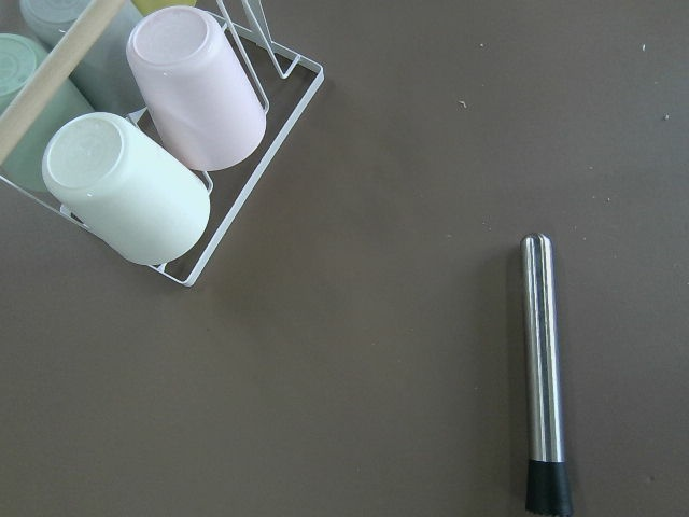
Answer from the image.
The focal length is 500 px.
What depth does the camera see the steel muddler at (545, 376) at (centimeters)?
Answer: 37.3 cm
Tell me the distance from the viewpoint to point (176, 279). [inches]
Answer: 16.2 in
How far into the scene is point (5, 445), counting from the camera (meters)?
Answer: 0.395 m
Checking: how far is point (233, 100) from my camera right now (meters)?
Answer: 0.315 m
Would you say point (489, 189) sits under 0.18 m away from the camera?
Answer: no
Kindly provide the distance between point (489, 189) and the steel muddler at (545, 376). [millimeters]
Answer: 160 mm
